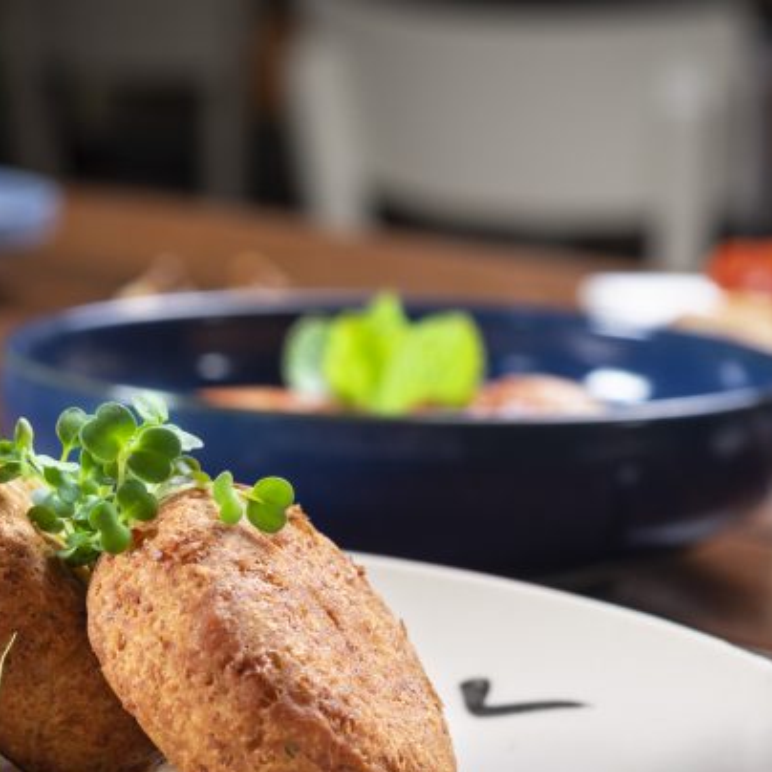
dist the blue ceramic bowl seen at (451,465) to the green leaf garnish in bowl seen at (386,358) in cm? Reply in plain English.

About 6.1 cm apart.

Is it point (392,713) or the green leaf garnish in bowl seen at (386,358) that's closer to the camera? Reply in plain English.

Point (392,713).

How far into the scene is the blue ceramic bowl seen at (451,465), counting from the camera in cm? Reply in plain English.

Maybe 68.3 cm.

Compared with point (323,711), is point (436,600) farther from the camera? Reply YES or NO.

YES.

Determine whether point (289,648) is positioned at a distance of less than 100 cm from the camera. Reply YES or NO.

YES.

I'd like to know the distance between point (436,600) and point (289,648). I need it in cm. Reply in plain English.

About 9.5 cm apart.

